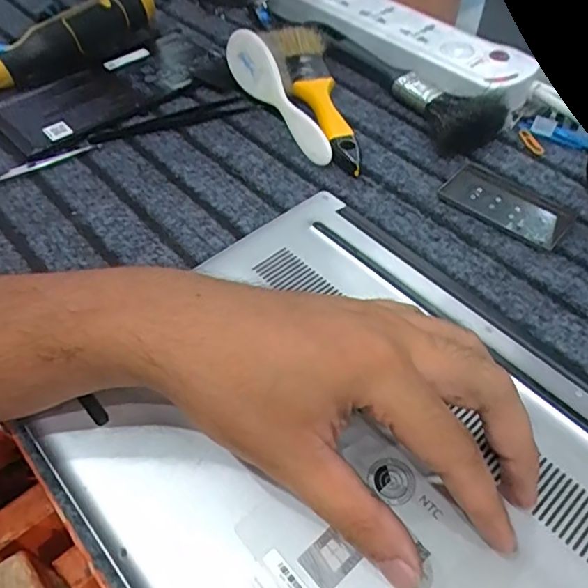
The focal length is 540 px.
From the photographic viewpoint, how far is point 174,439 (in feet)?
0.779

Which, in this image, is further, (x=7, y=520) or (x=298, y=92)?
(x=298, y=92)

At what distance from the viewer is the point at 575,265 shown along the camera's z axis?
0.326 meters

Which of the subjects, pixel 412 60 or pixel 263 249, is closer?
pixel 263 249

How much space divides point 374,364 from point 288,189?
21.5 centimetres

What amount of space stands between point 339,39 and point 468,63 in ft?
0.393

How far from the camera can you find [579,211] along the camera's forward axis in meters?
0.356

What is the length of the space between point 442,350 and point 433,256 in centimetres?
14.3

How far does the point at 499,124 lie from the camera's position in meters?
0.403

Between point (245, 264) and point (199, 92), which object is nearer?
point (245, 264)

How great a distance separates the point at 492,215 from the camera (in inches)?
13.89

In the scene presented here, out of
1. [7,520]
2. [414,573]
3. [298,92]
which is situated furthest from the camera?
[298,92]

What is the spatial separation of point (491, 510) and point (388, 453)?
5.1 cm

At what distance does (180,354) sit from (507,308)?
197 millimetres

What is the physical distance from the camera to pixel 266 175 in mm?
379

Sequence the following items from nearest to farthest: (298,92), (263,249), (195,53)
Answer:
(263,249), (298,92), (195,53)

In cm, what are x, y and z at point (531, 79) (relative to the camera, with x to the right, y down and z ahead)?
(18.1, -16.3, 41.2)

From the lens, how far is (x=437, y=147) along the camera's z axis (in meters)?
0.389

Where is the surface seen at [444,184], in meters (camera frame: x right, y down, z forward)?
(0.103, -0.075, 0.372)

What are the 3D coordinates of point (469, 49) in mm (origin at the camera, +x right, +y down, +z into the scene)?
(138, -192, 426)

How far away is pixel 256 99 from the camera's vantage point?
1.387 feet

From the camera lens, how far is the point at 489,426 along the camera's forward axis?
203 millimetres
